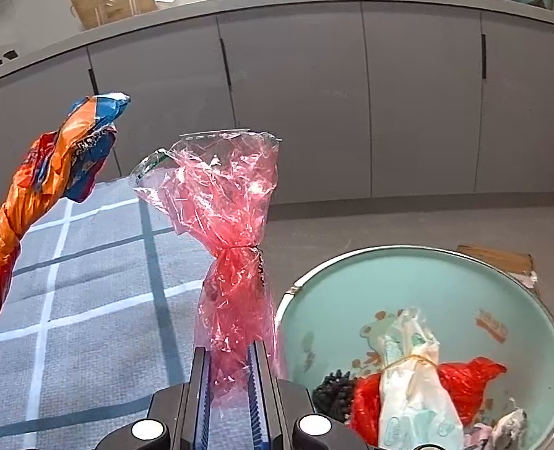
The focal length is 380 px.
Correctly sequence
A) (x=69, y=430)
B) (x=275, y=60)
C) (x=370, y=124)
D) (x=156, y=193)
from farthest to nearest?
(x=370, y=124)
(x=275, y=60)
(x=69, y=430)
(x=156, y=193)

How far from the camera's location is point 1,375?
0.723 feet

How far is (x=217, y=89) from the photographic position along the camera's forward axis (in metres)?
1.106

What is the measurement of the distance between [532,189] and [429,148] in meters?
0.501

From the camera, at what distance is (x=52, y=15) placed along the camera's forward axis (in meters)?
1.391

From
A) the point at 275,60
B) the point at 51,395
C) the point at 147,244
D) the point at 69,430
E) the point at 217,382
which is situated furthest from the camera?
the point at 275,60

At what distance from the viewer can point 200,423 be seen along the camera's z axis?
2.99 inches

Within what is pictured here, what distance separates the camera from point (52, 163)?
0.510 feet

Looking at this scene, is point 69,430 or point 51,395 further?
point 51,395

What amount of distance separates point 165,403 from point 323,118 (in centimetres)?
114.8

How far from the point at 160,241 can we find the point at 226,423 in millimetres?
222

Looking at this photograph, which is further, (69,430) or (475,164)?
(475,164)

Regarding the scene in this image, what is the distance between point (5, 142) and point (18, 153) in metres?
0.073

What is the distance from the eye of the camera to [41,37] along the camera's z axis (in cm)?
143.9

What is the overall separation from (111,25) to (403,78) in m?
0.899

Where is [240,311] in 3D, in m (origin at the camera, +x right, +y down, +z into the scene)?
(-0.012, 0.029, 0.125)

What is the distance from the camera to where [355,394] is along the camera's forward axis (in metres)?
0.270

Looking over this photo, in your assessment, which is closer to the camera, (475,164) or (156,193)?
(156,193)

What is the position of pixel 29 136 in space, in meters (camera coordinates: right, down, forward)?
(-0.878, -0.345, 1.151)

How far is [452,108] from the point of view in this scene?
44.04 inches

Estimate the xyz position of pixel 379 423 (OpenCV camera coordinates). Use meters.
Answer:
(0.075, 0.133, 0.232)

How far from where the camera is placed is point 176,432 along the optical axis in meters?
0.072

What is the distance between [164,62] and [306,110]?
1.498ft
